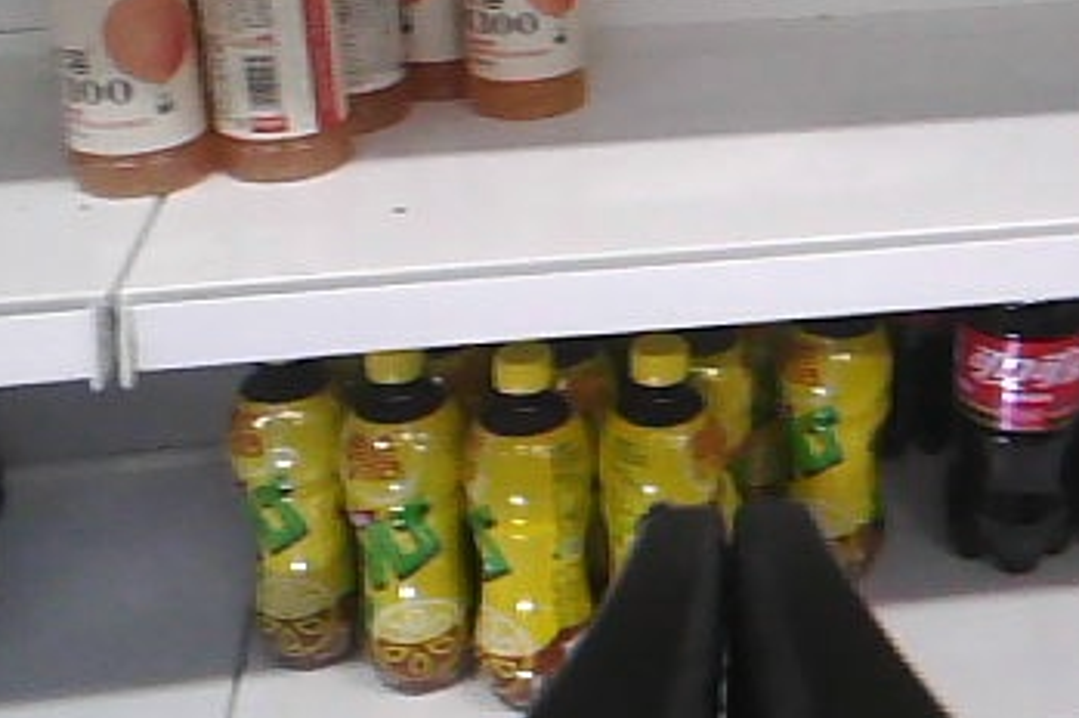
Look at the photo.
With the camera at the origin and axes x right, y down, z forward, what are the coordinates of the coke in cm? (16.6, 6.7, 85.7)
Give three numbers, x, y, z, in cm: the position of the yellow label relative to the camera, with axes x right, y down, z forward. (-9.9, 12.4, 76.4)
